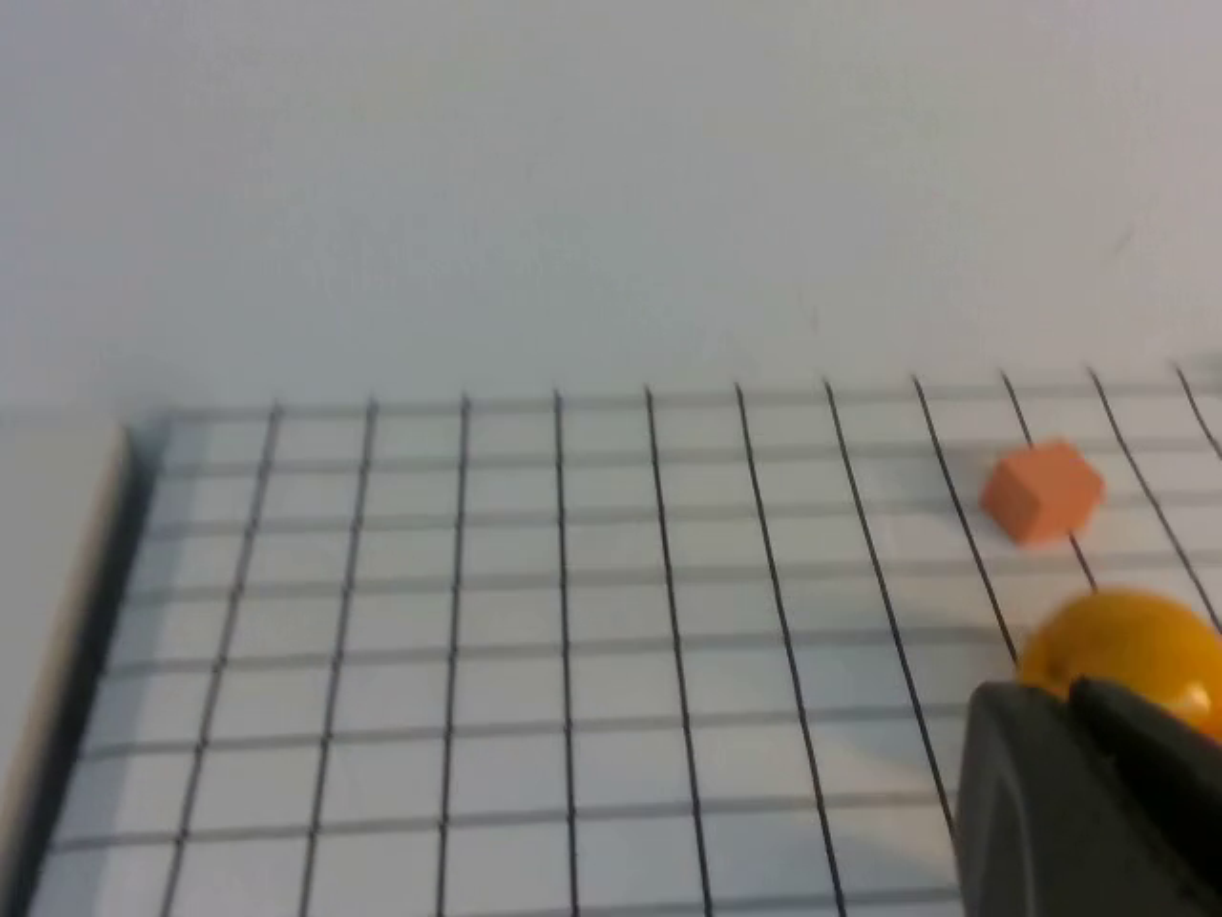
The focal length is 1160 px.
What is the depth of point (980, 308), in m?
0.597
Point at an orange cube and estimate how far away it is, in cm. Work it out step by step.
Position in the image: (1041, 490)
Edges: (1004, 530), (1081, 453)
Size in pixels = √((1081 − 1004)² + (530 − 453)²) = 109 px
Physical size ≈ 5.4 cm
Depth = focal length × physical size ÷ size in pixels = 1160 × 5.4 ÷ 109 = 57.5 cm
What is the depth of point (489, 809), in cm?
47.8
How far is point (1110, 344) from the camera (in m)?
0.622
